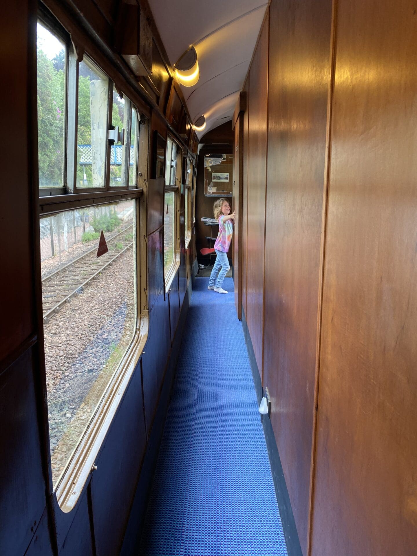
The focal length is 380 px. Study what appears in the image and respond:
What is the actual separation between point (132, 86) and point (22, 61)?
1.38m

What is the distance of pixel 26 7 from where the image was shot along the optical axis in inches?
33.8

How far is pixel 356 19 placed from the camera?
1031 millimetres

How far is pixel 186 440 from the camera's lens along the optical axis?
10.3ft

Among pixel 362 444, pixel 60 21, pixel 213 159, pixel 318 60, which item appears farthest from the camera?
pixel 213 159

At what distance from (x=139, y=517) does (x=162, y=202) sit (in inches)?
94.2

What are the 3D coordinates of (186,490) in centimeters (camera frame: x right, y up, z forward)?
(-15, -143, 259)

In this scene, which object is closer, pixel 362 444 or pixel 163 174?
pixel 362 444

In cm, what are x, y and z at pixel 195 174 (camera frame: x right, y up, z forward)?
(-29, 237, 880)

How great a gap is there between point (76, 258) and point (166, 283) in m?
2.44

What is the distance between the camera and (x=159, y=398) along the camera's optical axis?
126 inches

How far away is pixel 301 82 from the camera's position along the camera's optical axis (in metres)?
1.69

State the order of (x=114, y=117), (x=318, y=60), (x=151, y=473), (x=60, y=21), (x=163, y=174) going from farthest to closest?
(x=163, y=174) > (x=151, y=473) > (x=114, y=117) > (x=318, y=60) > (x=60, y=21)

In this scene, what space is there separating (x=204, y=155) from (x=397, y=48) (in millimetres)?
8871

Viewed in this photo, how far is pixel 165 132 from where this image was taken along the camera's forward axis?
3336mm

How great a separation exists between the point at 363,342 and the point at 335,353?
10.0 inches

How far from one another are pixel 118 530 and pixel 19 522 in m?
1.12

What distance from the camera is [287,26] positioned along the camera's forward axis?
2035mm

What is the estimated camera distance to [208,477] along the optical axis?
2.71 meters

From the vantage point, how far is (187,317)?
606 centimetres

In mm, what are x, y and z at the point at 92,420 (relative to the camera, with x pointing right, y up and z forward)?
(-527, -649, 1750)

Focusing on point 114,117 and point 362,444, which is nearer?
point 362,444
